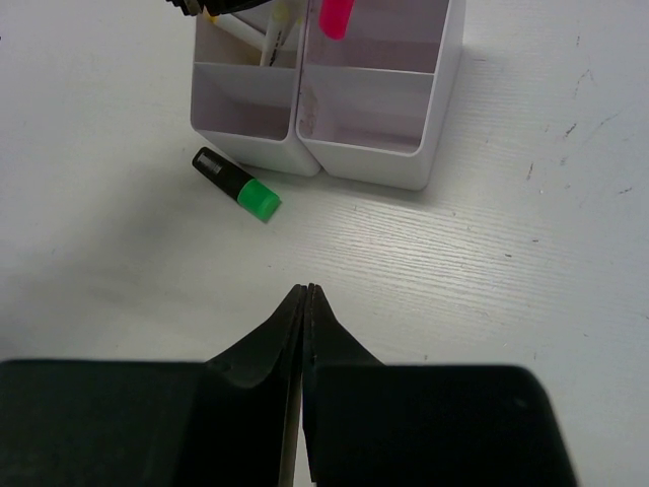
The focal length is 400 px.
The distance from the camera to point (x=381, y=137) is 34.3 cm.
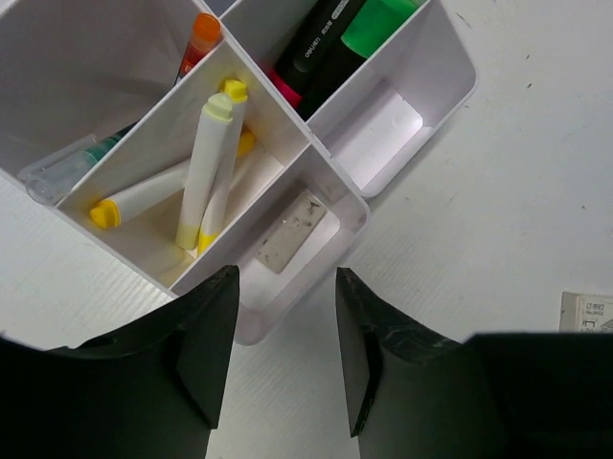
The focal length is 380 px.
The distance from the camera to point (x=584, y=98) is 27.8 cm.
